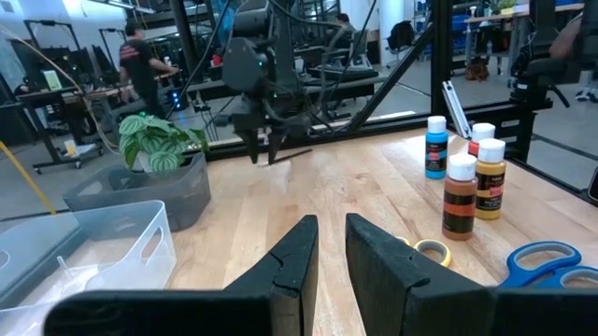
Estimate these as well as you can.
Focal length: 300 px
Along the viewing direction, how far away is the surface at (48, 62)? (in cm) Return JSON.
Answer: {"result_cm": 343.3}
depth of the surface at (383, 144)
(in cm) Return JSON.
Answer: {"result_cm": 68.8}
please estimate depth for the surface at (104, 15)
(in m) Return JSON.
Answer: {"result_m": 3.859}
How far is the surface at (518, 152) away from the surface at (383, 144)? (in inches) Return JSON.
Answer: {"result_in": 15.3}
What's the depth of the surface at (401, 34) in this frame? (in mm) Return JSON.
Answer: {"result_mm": 4120}
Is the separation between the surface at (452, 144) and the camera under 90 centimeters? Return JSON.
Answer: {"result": true}
